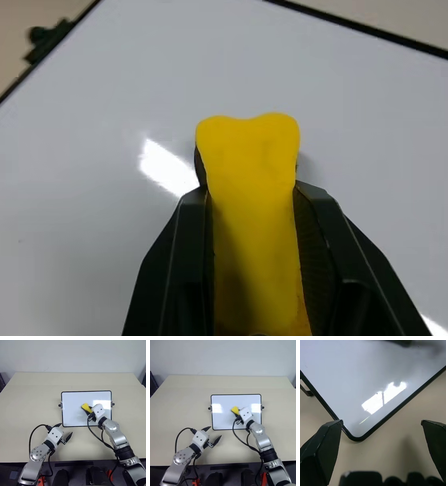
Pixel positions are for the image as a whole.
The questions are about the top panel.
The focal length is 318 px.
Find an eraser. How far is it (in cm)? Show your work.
Pixel: (248, 150)
Opposite edges: (246, 118), (258, 334)
Size in the image = √((258 − 246)² + (334 − 118)²) = 216 px
True size ≈ 6.3 cm
Depth = focal length × true size ÷ size in the image = 318 × 6.3 ÷ 216 = 9.3 cm
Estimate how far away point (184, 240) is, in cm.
6.9
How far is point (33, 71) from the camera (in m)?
0.17
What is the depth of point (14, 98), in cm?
15.8
